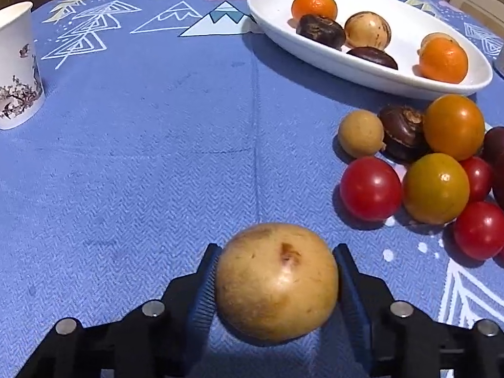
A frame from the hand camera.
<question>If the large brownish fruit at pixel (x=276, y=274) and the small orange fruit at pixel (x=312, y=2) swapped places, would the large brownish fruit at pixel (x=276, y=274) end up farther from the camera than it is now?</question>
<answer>Yes.</answer>
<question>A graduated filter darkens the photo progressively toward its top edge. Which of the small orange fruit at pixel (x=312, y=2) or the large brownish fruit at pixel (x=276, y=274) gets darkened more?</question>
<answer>The small orange fruit.</answer>
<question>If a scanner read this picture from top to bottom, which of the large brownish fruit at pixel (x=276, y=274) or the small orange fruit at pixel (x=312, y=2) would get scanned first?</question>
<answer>The small orange fruit.</answer>
